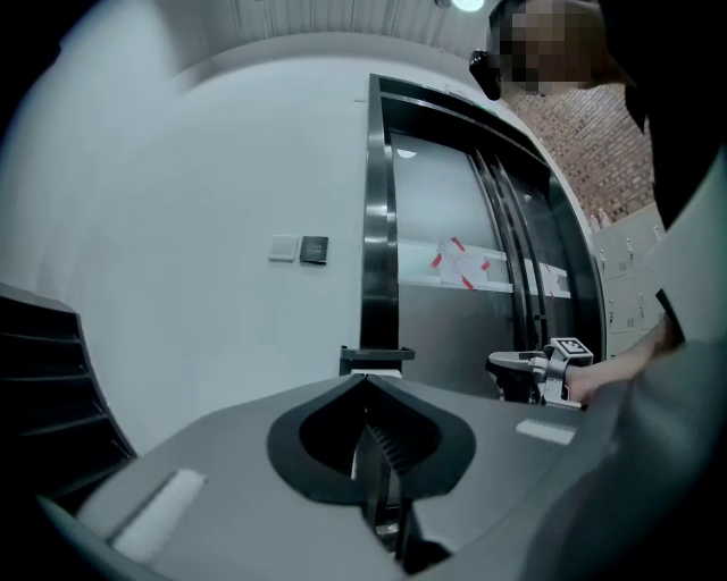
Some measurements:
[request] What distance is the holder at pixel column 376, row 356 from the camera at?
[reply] Approx. 14.4 in
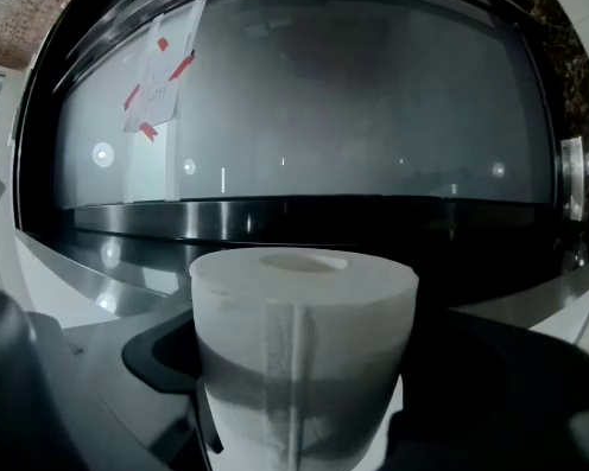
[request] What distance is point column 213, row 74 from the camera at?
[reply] Approx. 12.2 in
